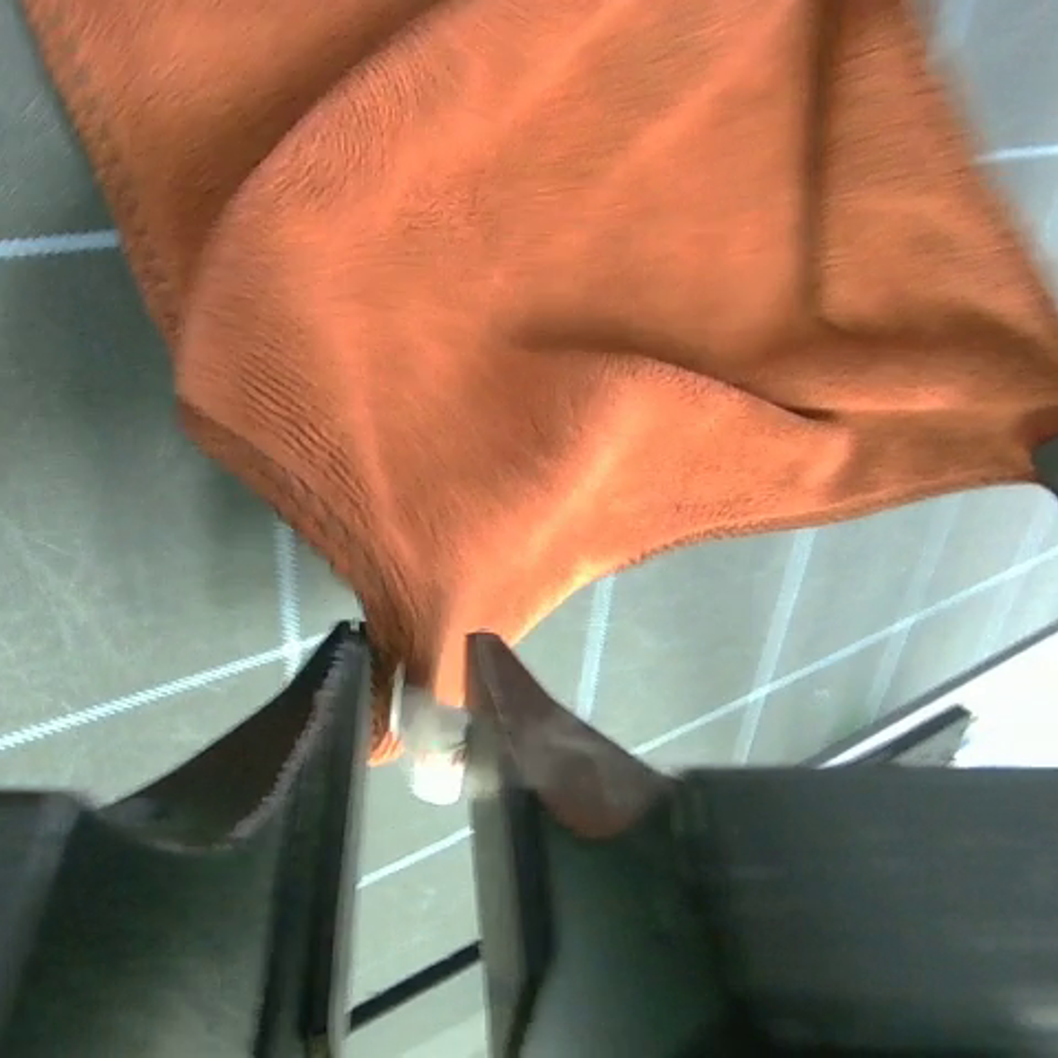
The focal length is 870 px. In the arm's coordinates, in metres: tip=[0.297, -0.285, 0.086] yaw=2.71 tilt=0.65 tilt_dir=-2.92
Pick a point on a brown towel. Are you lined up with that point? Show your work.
Brown towel: at (536, 292)
Spot straight below the gripper: (414, 639)
Gap right in the image ≈ 0.069 m
Gap up in the image ≈ 0.039 m
Image right, in the arm's axes = (cos(yaw), sin(yaw)) = (cos(2.71), sin(2.71)) = (-0.908, 0.418)
Image up, in the arm's axes = (-sin(yaw), cos(yaw)) = (-0.418, -0.908)
Move = gap right · image right + gap up · image up = 0.069 · (-0.908, 0.418) + 0.039 · (-0.418, -0.908) = (-0.079, -0.007) m
Goal = tip + move = (0.297, -0.285) + (-0.079, -0.007) = (0.218, -0.292) m
Distance to move = √((-0.079)² + (-0.007)²) = 0.079 m
Lined up (within 0.02 m)? 0.079 ≥ 0.02, so no
